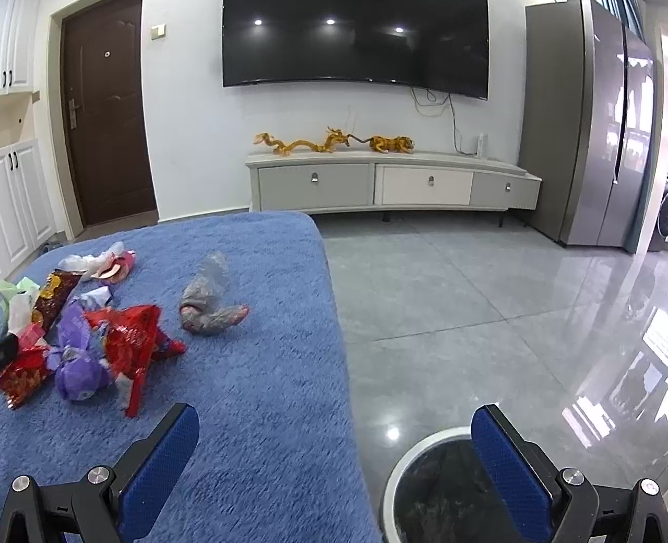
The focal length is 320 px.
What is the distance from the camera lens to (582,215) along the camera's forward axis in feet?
5.170

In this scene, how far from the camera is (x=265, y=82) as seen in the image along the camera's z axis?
1481mm

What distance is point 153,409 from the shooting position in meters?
0.190

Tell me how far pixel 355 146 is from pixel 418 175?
0.385 m

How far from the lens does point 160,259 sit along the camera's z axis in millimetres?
402

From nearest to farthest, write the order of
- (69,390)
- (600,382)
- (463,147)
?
(69,390), (600,382), (463,147)

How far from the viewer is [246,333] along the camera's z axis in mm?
267

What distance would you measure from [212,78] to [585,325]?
2157 millimetres

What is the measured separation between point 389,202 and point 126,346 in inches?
64.75

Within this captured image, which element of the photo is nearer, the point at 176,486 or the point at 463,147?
the point at 176,486

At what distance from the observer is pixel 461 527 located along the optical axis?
39.4cm

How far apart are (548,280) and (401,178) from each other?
0.925 meters

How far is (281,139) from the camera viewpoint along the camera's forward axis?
66.82 inches

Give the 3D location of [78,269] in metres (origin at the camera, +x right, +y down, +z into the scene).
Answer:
(-0.355, -0.016, 0.344)

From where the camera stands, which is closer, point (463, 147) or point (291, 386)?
point (291, 386)

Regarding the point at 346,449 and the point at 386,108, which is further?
the point at 386,108

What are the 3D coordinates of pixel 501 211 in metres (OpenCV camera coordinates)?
(1.069, -0.416, 1.857)

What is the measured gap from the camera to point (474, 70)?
1.595 m

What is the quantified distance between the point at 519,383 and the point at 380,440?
0.455 meters

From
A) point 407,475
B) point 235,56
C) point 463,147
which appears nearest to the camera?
point 407,475

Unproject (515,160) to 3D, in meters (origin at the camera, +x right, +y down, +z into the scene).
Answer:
(1.321, -0.862, 2.003)

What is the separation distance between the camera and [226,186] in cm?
176.9

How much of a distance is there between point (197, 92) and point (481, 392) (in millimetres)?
1897
